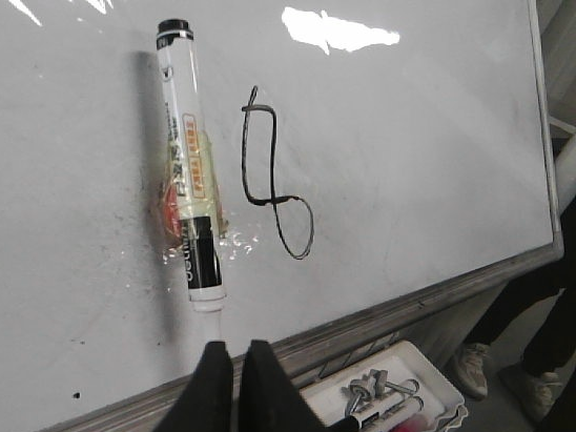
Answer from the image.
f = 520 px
[request] Quick question, how long is the white marker at (193, 181), in meters? Roughly is fine.
[reply] about 0.12 m
[request] So how far away from us is the white marker at (193, 181) in this picture, in meters? Roughly is fine.
[reply] about 0.20 m
[request] Planning a pinch grasp: is the white marker at (193, 181) narrower than the 0.006 m finger gap? (Y/N)
[reply] N
